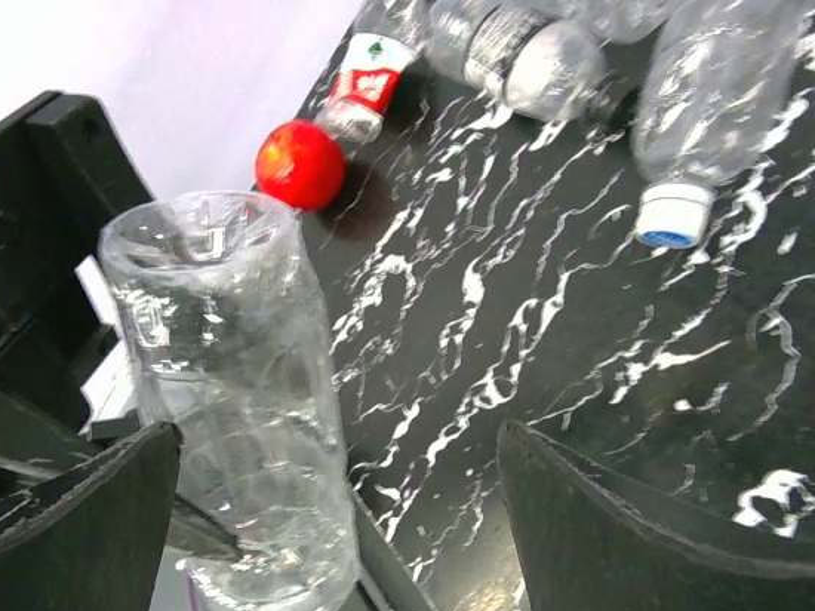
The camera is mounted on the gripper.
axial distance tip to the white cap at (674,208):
16.2 cm.
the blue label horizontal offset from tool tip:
17.2 cm to the right.
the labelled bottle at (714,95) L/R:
Right.
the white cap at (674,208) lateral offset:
16.6 cm to the right.
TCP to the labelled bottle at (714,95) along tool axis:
19.9 cm.
